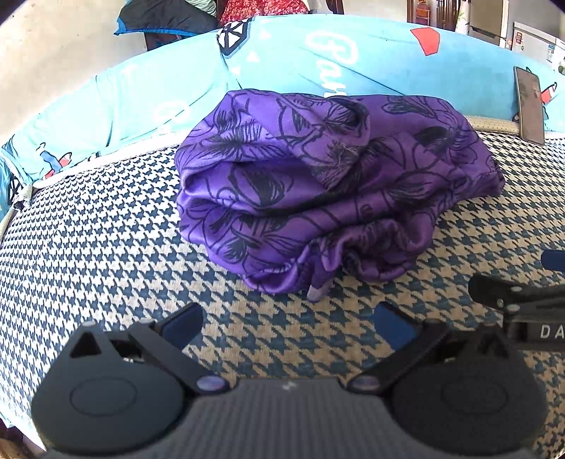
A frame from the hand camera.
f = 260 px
Give me the range from the camera to point <93, 124>.
about 388 mm
Given point <385, 379> and point <82, 120>, return the one farther from the camera.
point <82, 120>
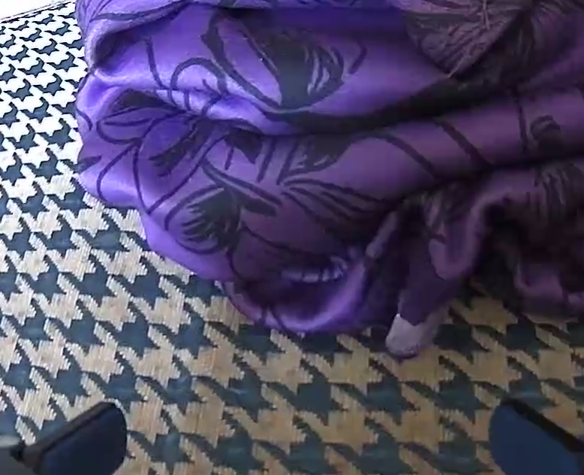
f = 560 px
Give me the range from the camera to point <102, 344>.
about 209 mm
Given point <218, 126> and point <538, 46>, return the one farther from the camera.
point <218, 126>
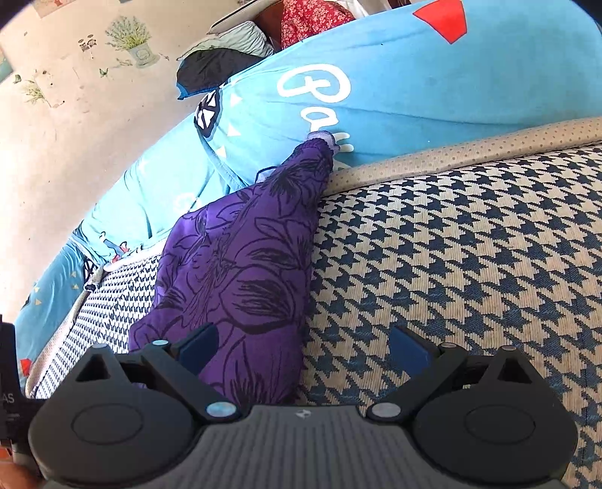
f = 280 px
Give me the range from the camera to point <344, 64>.
about 249 mm
Given point <145, 358> and point <336, 179>, return the one farther from the camera.
point <336, 179>
